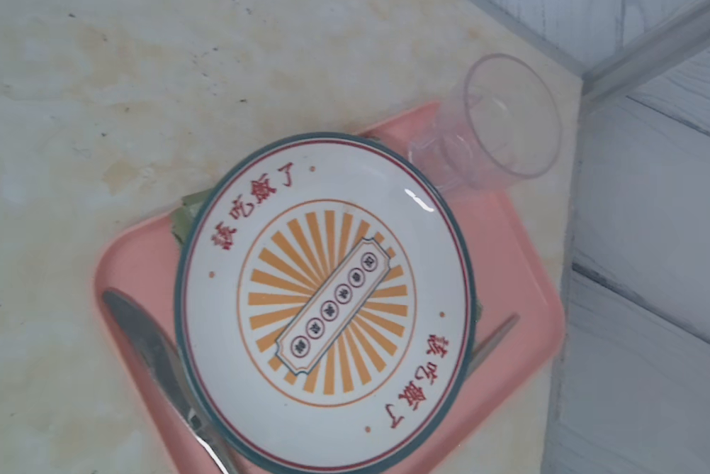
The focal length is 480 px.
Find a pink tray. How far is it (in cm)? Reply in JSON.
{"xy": [136, 267], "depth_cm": 27.9}
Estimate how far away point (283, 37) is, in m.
0.367
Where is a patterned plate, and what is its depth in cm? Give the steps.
Pixel: (325, 278)
Endpoints: (176, 308), (473, 308)
Size in the image = 473 - 176 = 297 px
Physical size: about 19.6 cm
Depth = focal length * physical size / size in the image = 480 * 19.6 / 297 = 31.7 cm
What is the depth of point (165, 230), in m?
0.289
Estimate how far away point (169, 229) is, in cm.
29.0
